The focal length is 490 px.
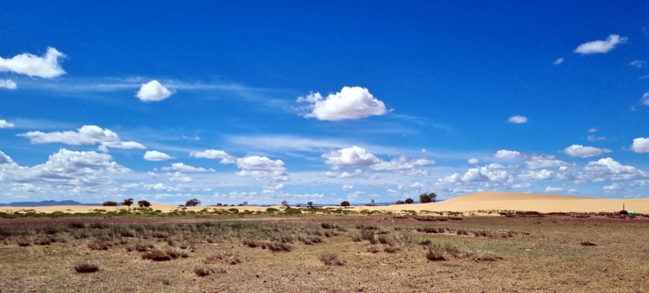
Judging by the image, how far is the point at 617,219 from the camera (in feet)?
162

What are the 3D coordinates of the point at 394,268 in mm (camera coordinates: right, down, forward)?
(2256, 3900, 15750)

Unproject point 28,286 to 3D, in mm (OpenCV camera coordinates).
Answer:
(-7872, 3716, 13078)

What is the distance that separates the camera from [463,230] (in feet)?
96.0

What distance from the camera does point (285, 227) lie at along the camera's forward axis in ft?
104

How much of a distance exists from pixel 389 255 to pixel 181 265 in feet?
25.0

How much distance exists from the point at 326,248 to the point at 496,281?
9.26m

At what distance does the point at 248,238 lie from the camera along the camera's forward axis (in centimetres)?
2459

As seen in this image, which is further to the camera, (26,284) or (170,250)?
(170,250)

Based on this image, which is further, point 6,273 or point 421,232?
point 421,232

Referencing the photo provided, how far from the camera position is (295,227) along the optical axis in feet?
106

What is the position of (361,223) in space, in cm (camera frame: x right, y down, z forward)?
(314, 653, 4194)

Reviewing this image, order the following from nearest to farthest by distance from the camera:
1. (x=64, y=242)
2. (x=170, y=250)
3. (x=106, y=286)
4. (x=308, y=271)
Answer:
(x=106, y=286) < (x=308, y=271) < (x=170, y=250) < (x=64, y=242)

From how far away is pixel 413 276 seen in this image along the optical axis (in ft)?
46.7

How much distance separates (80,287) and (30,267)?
4.54 meters

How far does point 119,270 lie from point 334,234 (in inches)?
548

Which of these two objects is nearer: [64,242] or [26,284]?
[26,284]

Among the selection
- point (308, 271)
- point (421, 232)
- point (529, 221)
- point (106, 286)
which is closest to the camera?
point (106, 286)

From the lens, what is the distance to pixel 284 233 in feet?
88.3

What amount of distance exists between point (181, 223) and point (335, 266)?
83.8ft

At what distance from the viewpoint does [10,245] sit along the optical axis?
2206cm

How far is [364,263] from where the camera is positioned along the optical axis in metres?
17.0

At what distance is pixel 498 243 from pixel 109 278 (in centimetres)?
1671
